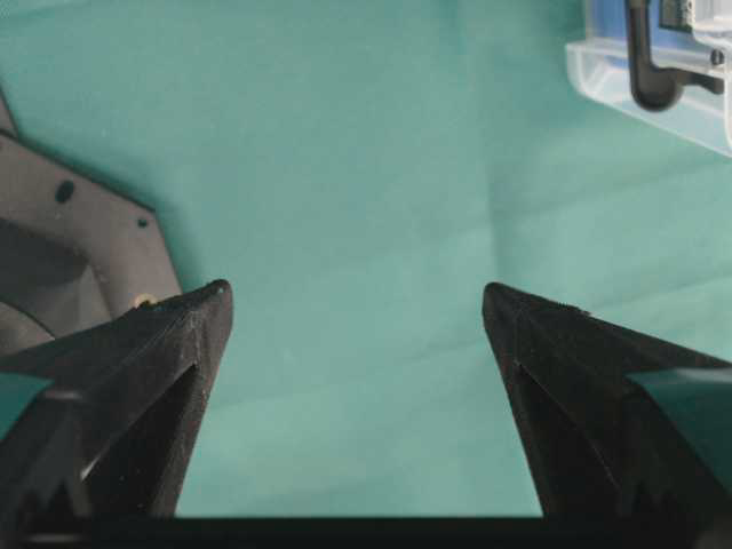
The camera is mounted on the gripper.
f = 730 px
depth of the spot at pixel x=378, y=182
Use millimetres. 409 millimetres
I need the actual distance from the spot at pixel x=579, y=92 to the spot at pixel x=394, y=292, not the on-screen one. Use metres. 0.154 metres
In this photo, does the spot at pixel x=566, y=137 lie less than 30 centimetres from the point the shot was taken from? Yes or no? No
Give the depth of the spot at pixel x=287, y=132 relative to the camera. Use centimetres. 39.0 centimetres
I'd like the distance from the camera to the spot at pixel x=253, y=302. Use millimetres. 425 millimetres
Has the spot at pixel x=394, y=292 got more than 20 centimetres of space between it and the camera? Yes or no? Yes
